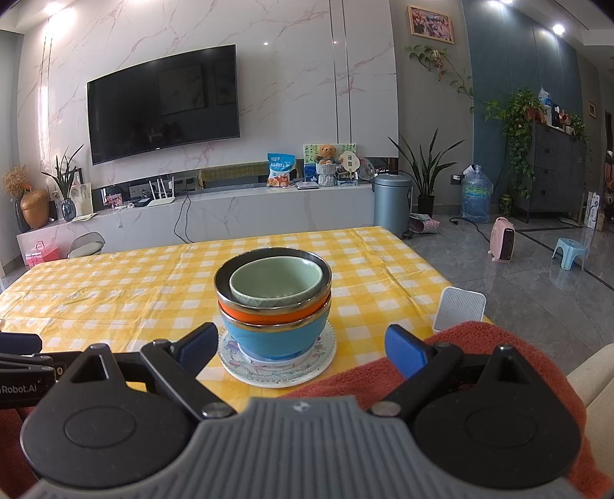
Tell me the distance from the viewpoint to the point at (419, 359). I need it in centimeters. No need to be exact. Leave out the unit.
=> 9
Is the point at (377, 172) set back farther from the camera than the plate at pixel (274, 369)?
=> yes
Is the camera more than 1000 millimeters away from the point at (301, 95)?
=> yes
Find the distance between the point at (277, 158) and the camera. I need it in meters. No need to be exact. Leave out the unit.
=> 1.94
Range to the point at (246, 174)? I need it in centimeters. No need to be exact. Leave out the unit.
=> 200
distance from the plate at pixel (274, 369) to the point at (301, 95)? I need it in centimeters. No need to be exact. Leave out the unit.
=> 197
